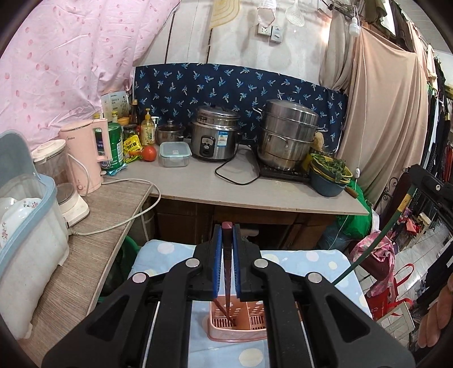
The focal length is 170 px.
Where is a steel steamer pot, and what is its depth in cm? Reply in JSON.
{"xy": [289, 133], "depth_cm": 71.8}
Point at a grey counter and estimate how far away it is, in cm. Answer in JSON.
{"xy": [198, 184], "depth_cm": 69.1}
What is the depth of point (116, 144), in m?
0.601
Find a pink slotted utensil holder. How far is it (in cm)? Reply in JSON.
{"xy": [241, 323], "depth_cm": 25.2}
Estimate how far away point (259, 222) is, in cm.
81.7
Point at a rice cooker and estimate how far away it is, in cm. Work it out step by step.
Position in the image: (215, 136)
Edges: (191, 131), (237, 137)
Apparent size = sqrt((237 - 191)^2 + (137 - 131)^2) = 46 px
Real size ≈ 23.2 cm
Distance from the camera = focal length * real size / apparent size = 170 * 23.2 / 46 = 85.7 cm
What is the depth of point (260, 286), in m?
0.064
